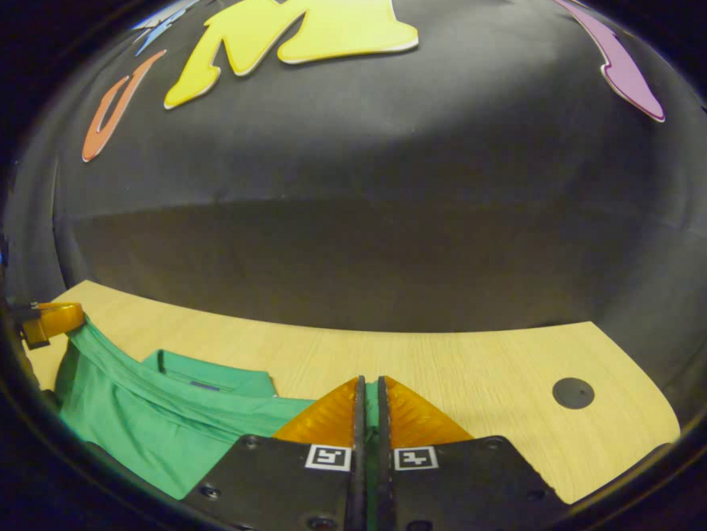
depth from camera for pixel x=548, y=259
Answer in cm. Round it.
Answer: 21 cm.
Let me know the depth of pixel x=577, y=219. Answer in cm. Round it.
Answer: 18 cm.
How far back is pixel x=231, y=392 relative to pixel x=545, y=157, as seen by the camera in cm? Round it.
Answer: 4 cm.
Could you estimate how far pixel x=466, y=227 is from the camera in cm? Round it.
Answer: 21 cm.
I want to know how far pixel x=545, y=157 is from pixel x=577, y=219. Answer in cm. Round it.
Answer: 8 cm.
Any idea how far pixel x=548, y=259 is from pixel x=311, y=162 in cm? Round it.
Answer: 26 cm.
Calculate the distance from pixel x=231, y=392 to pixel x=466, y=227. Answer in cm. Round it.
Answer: 28 cm.
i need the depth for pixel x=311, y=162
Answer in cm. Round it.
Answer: 20 cm.
